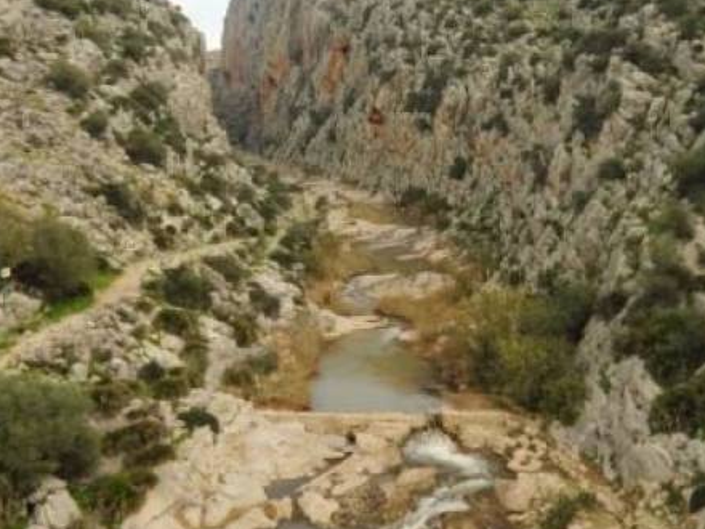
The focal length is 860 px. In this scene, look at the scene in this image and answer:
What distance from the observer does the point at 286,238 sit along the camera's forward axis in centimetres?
5494

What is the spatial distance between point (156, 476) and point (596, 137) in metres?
31.0

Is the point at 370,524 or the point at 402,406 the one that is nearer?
the point at 370,524

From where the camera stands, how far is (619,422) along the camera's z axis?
1181 inches

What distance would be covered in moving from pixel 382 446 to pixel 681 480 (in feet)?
32.2

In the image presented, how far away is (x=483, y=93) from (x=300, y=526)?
4649 centimetres

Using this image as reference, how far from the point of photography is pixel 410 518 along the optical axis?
89.7 feet

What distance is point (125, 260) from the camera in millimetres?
38674

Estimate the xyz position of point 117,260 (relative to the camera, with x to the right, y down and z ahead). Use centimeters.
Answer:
(-1061, -18, 3811)

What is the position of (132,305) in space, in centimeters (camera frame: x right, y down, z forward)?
(-895, 166, 3431)

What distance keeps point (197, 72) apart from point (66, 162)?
1368 inches

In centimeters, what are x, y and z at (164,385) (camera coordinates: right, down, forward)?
(-678, 436, 3052)

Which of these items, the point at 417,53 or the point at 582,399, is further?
the point at 417,53

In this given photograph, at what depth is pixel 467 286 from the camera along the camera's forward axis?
161 feet

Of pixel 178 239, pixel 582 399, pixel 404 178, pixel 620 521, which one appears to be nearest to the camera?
pixel 620 521

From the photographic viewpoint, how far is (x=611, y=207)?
4139 centimetres

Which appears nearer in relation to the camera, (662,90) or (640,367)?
(640,367)

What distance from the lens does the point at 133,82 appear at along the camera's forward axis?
181ft

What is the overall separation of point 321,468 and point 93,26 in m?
37.9

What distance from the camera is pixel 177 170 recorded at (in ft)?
167

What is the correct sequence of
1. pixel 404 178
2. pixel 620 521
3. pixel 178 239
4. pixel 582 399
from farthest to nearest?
pixel 404 178 → pixel 178 239 → pixel 582 399 → pixel 620 521

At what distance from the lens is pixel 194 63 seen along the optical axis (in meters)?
75.8

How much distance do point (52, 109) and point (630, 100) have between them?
1173 inches
